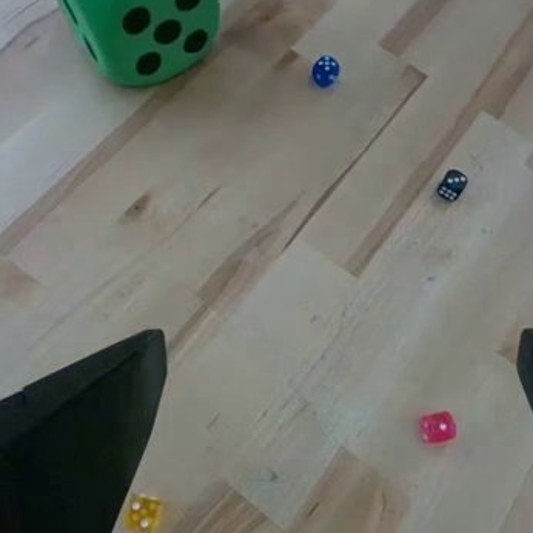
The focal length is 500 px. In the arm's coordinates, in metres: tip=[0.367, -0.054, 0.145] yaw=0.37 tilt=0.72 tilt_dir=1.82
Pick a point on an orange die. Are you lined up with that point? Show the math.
Orange die: pixel (147, 502)
Spot straight below the gripper: (288, 408)
Error right in the image ≈ -0.067 m
Error up in the image ≈ -0.045 m
Image right, in the arm's axes = (cos(yaw), sin(yaw)) = (cos(0.37), sin(0.37)) = (0.932, 0.362)
Image up, in the arm's axes = (-sin(yaw), cos(yaw)) = (-0.362, 0.932)
Move = error right · image right + error up · image up = -0.067 · (0.932, 0.362) + (-0.045) · (-0.362, 0.932) = (-0.046, -0.066) m
Target = tip + move = (0.367, -0.054) + (-0.046, -0.066) = (0.321, -0.120) m
Distance to move = √((-0.046)² + (-0.066)²) = 0.080 m
Lined up (within 0.02 m)? 0.080 ≥ 0.02, so no
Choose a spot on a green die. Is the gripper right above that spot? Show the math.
Green die: pixel (144, 19)
Spot straight below the gripper: (288, 408)
Error right in the image ≈ -0.085 m
Error up in the image ≈ 0.201 m
Image right, in the arm's axes = (cos(yaw), sin(yaw)) = (cos(0.37), sin(0.37)) = (0.932, 0.362)
Image up, in the arm's axes = (-sin(yaw), cos(yaw)) = (-0.362, 0.932)
Move = error right · image right + error up · image up = -0.085 · (0.932, 0.362) + 0.201 · (-0.362, 0.932) = (-0.152, 0.157) m
Target = tip + move = (0.367, -0.054) + (-0.152, 0.157) = (0.215, 0.103) m
Distance to move = √((-0.152)² + 0.157²) = 0.219 m
Lined up (within 0.02 m)? 0.219 ≥ 0.02, so no
